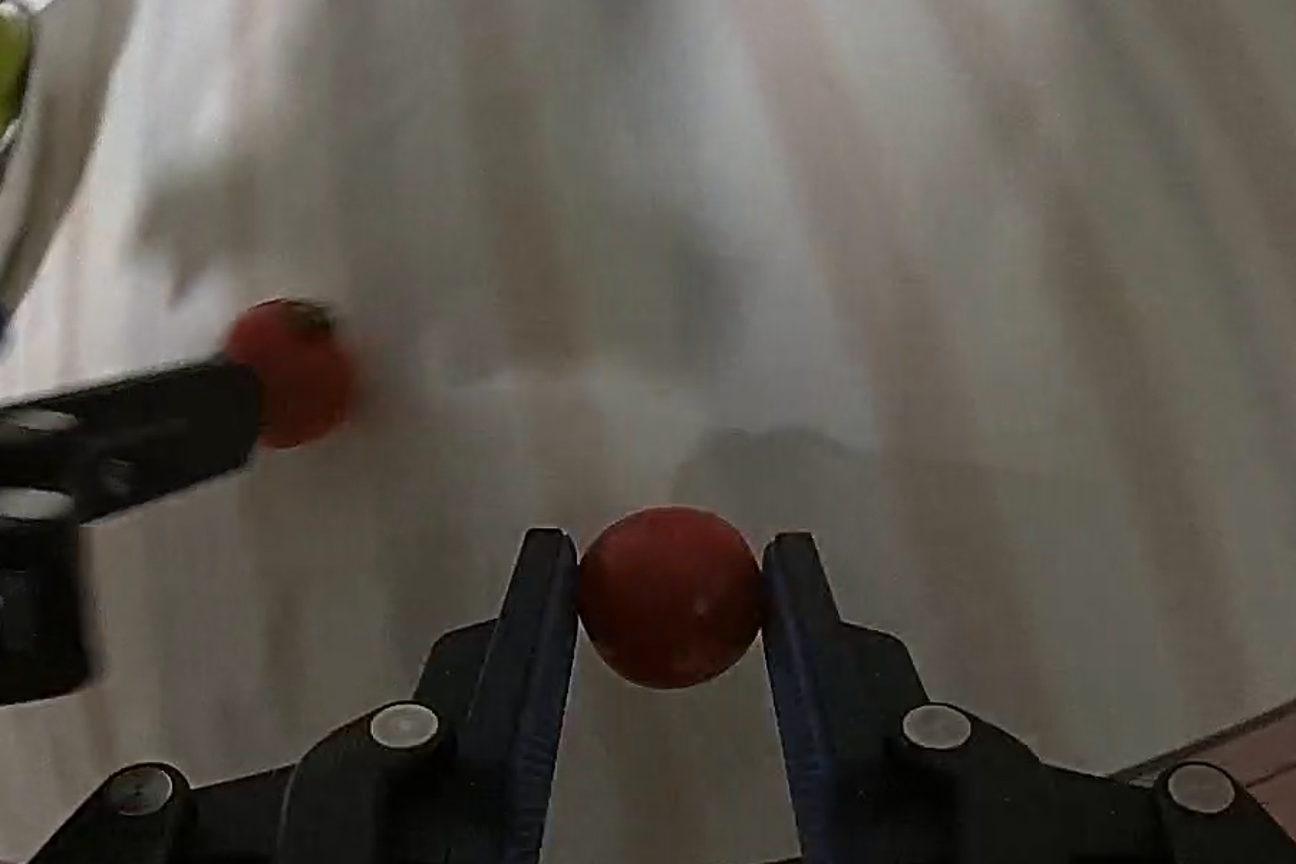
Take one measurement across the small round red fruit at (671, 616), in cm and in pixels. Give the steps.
Real size ≈ 2.5 cm
Opposite edges: (671, 505), (671, 689)
Apparent size = 689 − 505 = 184 px
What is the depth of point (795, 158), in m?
0.174
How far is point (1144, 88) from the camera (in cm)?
15.5
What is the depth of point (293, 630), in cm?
18.3
